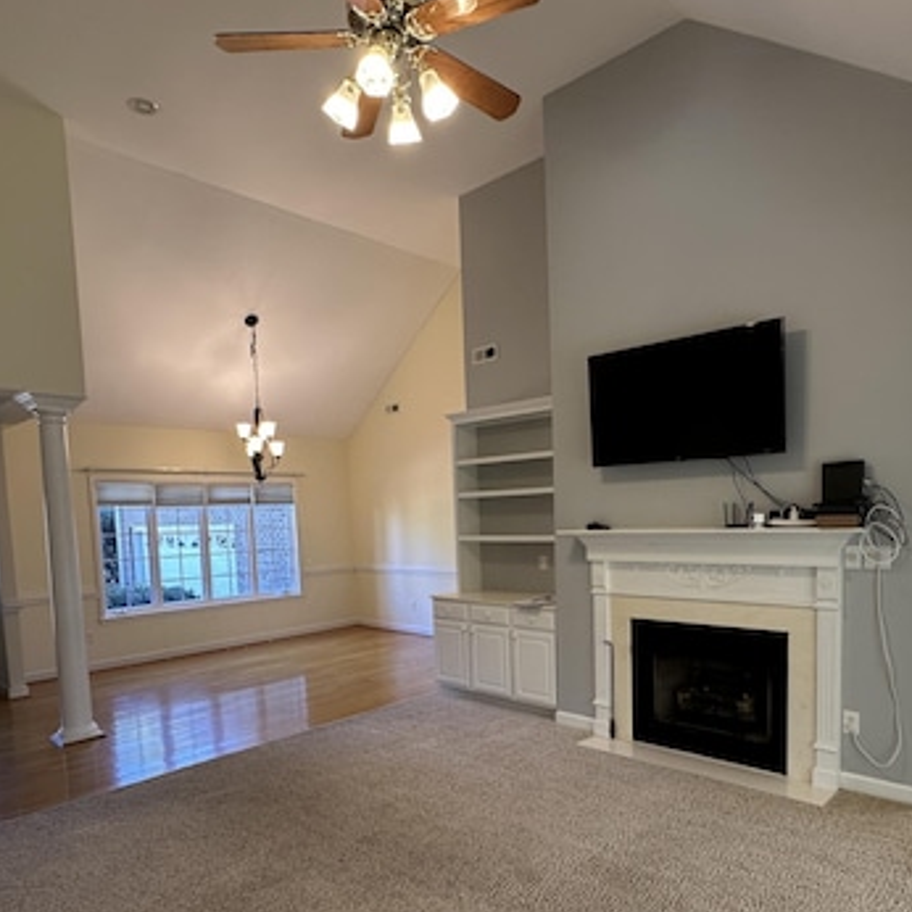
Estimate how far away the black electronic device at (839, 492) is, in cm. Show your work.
Endpoints: (842, 459), (842, 516)
Actual span ≈ 28.7 cm
Span in the image = 516 − 459 = 57 px
Focal length ≈ 690 px
Distance from the camera = focal length × actual span / span in the image = 690 × 28.7 / 57 = 347.4 cm
